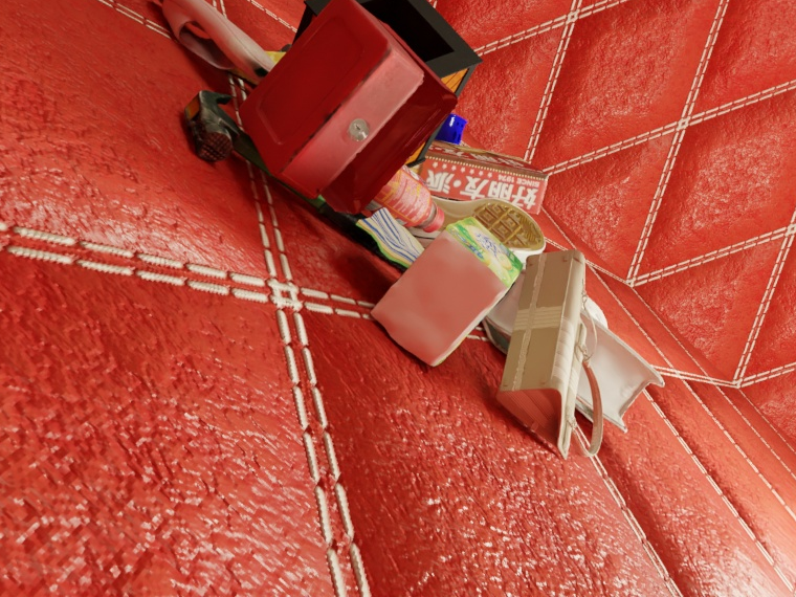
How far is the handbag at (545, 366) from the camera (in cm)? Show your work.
Edge pixels: (573, 250), (544, 441)
Actual size parallel to the image plane ≈ 19.6 cm
Size in the image = √((573 − 544)² + (441 − 250)²) = 193 px
Focal length ≈ 960 px
Depth = focal length × actual size ÷ size in the image = 960 × 19.6 ÷ 193 = 97.5 cm
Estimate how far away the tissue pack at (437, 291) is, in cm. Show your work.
Edge pixels: (496, 237), (399, 345)
Actual size parallel to the image plane ≈ 13.6 cm
Size in the image = √((496 − 399)² + (345 − 237)²) = 145 px
Depth = focal length × actual size ÷ size in the image = 960 × 13.6 ÷ 145 = 90.0 cm
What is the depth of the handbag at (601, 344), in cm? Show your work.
Edge pixels: (507, 293), (639, 396)
Actual size parallel to the image plane ≈ 19.6 cm
Size in the image = √((639 − 507)² + (396 − 293)²) = 167 px
Depth = focal length × actual size ÷ size in the image = 960 × 19.6 ÷ 167 = 112.7 cm
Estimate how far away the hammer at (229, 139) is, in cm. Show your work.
Edge pixels: (187, 104), (409, 267)
Actual size parallel to the image plane ≈ 27.3 cm
Size in the image = √((409 − 187)² + (267 − 104)²) = 275 px
Depth = focal length × actual size ÷ size in the image = 960 × 27.3 ÷ 275 = 95.3 cm
